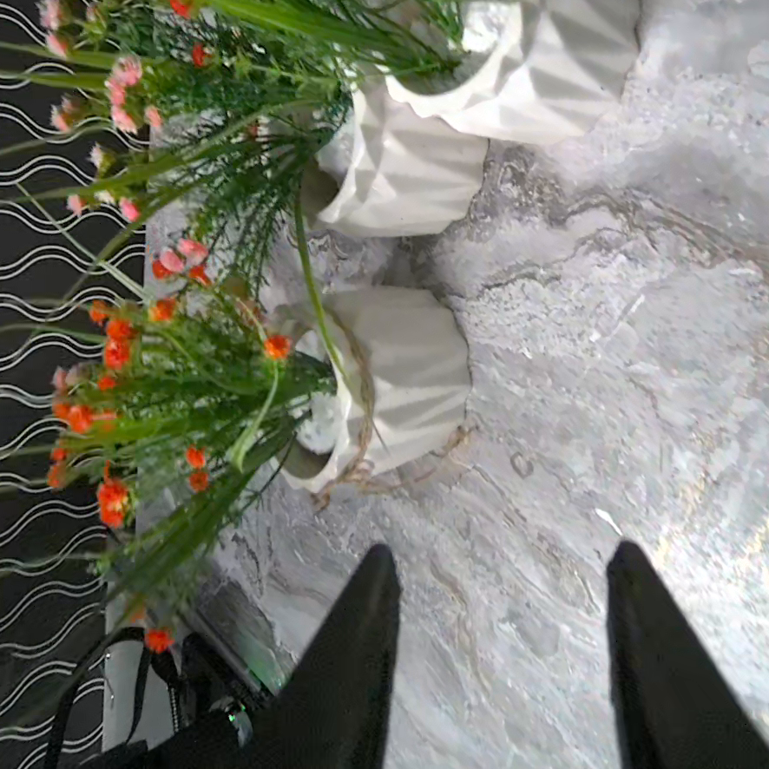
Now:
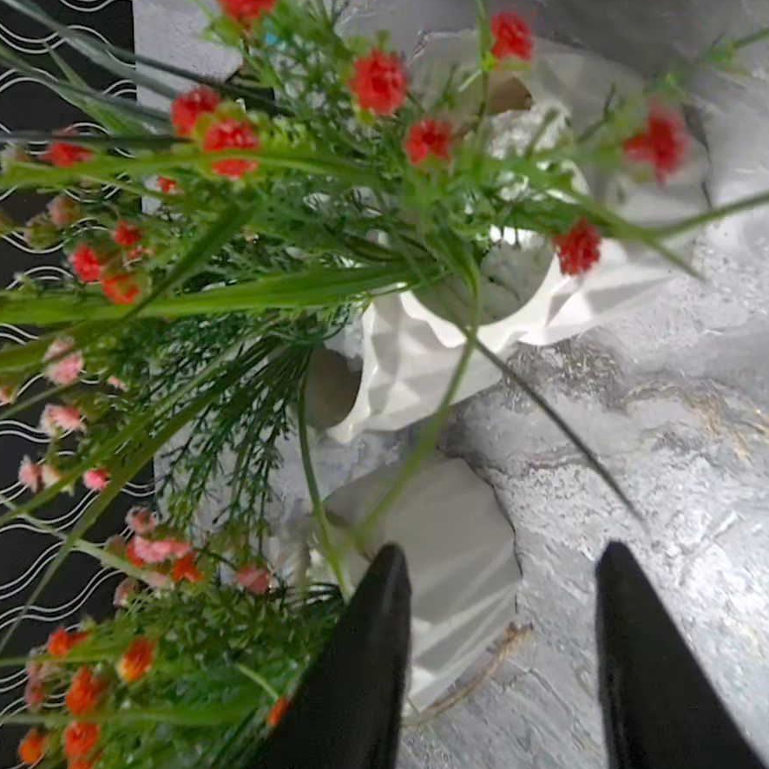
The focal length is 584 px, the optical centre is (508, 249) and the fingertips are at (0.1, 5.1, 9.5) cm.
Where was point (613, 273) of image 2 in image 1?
[553, 57]
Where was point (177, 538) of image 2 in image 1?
[197, 245]
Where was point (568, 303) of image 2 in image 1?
[516, 74]
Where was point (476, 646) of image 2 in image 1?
[429, 425]
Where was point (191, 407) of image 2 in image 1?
[209, 175]
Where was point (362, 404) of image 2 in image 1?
[348, 185]
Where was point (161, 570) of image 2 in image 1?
[180, 276]
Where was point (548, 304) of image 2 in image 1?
[499, 65]
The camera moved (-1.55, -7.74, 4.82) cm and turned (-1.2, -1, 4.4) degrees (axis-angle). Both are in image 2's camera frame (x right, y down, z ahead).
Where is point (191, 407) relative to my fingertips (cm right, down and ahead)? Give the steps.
Match in image 1: (209, 175)
Lens distortion: small
Without the rotation = (209, 175) rotated by (1.2, 1, -4.4) degrees = (216, 186)
Parallax in y = 186 − 407 = -221 px
Pixels from centre = 186 − 249 = -63 px
Depth = (focal length × move down − pixels from centre × move ahead) ÷ parallax = (584 × (-7.74) − (-63) × 4.82) ÷ (-221) = (-4520.16 − (-303.66)) ÷ (-221) = -4216.5 ÷ (-221) = 19.1 cm
Right of the camera ≈ -10.4 cm
Down from the camera ≈ 4.8 cm
Offset = (right, down, depth) − fingertips = (-10.4, 4.8, 19.1) − (0.1, 5.1, 9.5) = (-10.5, -0.3, 9.6) cm
Is that point where the fingertips would close? no
